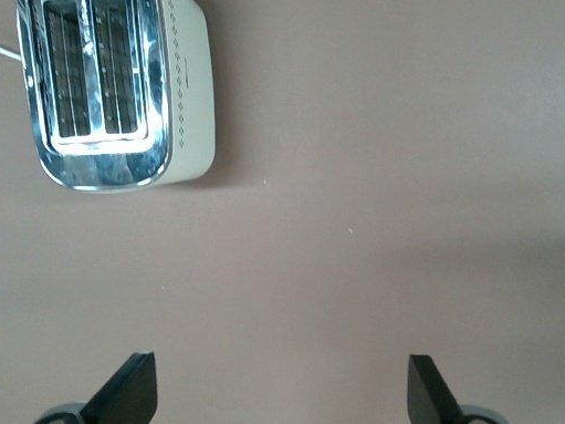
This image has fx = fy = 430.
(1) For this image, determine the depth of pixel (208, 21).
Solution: 23.6 in
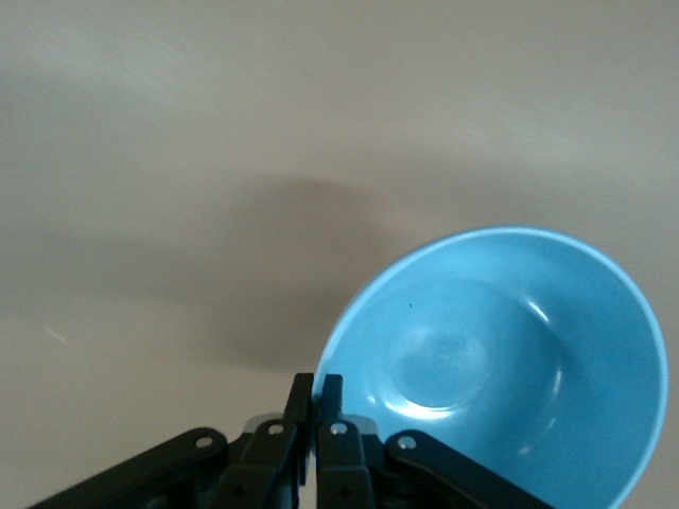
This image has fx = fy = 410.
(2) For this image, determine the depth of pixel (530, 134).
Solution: 9.9 in
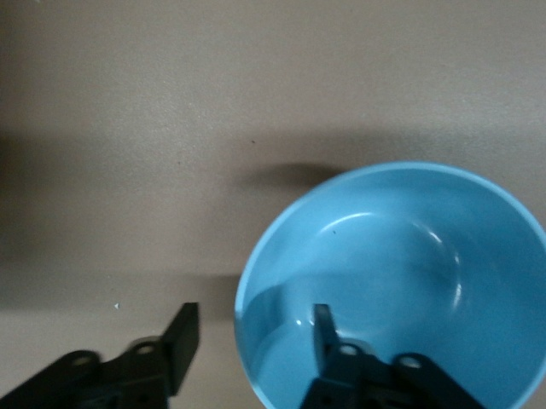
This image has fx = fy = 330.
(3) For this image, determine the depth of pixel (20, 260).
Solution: 7.2 in
